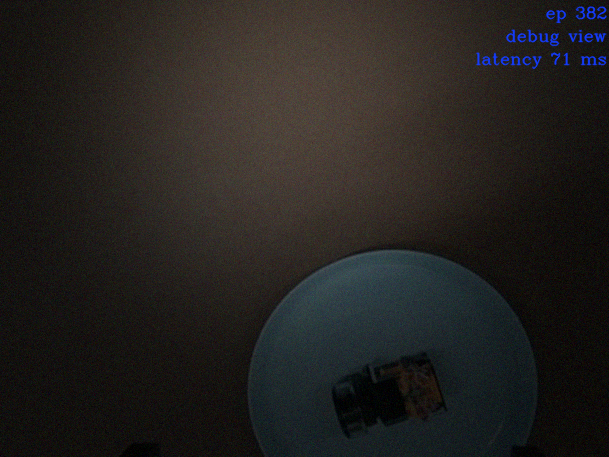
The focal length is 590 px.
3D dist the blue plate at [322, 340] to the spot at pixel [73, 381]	6.7 inches
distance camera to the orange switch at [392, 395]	14.1 inches
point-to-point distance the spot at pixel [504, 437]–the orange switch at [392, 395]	3.4 inches
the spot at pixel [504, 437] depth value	14.7 inches
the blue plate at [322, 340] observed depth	15.2 inches
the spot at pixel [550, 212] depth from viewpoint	14.5 inches
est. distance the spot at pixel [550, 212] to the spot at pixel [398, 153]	4.2 inches
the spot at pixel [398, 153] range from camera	14.8 inches
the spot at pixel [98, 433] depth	16.2 inches
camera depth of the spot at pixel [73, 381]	16.1 inches
